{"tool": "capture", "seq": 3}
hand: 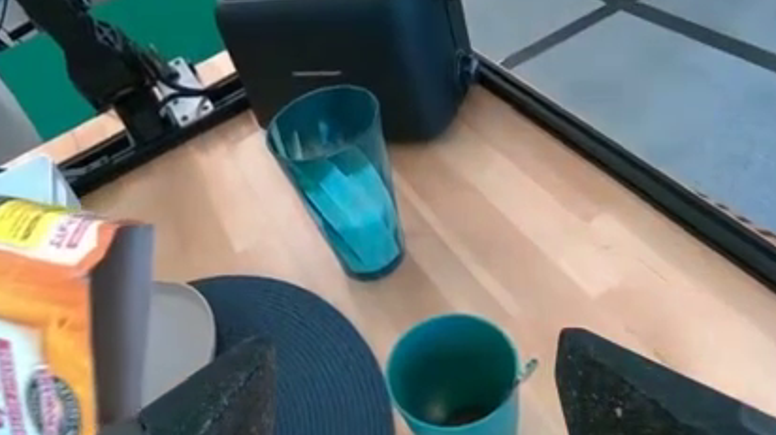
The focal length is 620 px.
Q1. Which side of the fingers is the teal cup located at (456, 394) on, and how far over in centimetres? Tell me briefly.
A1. I'd say 6.3 centimeters right.

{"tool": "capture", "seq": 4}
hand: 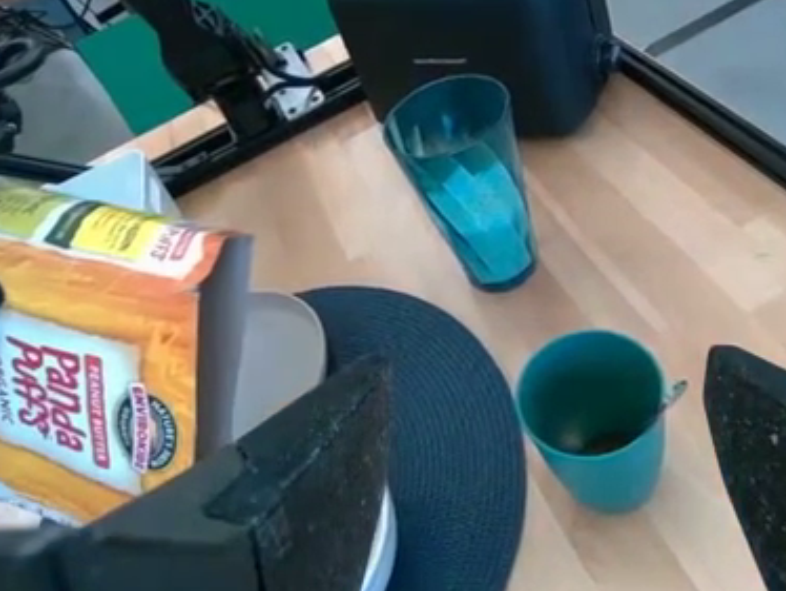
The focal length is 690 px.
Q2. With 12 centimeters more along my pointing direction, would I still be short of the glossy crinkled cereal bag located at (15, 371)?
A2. Yes

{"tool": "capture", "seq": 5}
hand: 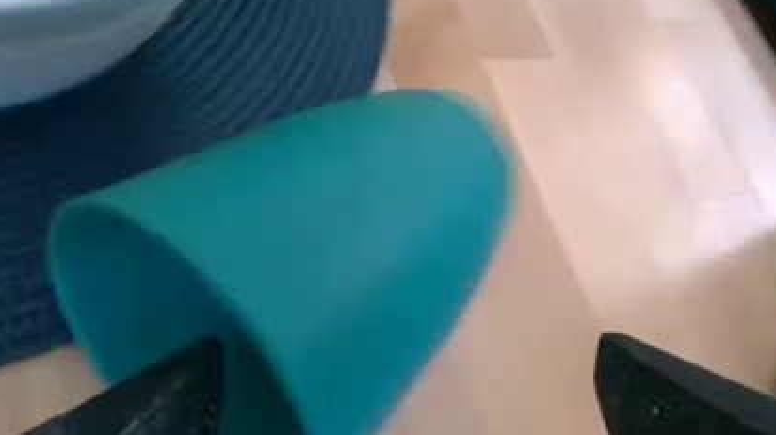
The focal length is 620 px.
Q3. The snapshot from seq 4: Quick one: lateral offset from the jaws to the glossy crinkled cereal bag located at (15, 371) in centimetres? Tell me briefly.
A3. Approximately 23.8 centimeters left.

